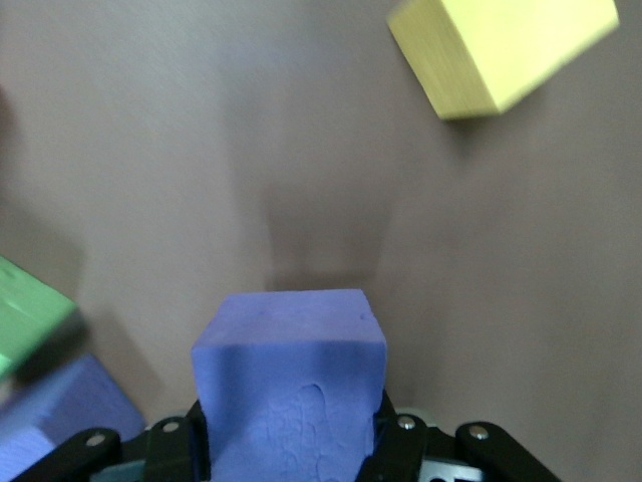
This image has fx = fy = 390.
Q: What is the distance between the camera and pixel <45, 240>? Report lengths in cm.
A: 21.4
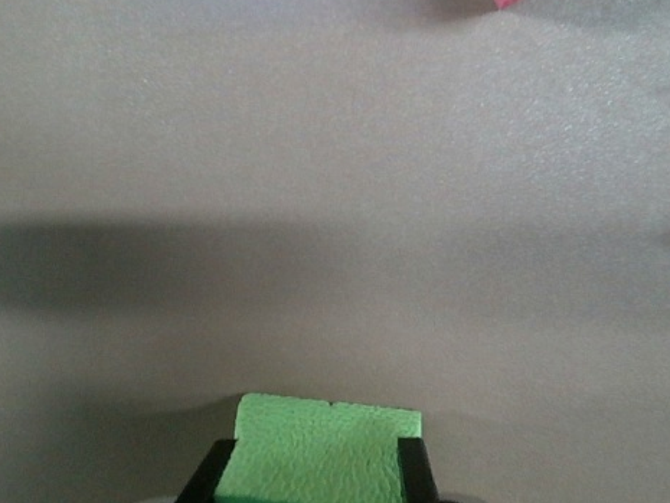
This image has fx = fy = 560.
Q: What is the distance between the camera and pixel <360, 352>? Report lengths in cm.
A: 18.1
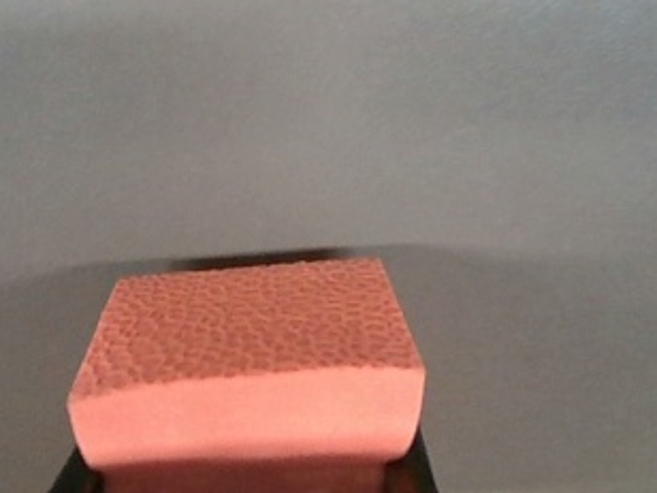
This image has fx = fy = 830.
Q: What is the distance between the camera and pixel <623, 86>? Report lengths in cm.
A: 20.0
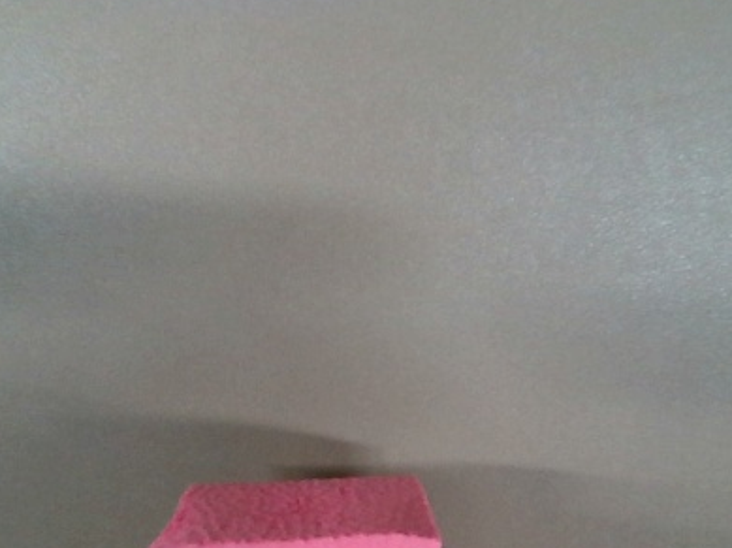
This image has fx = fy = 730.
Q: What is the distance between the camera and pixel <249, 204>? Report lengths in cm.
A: 21.4
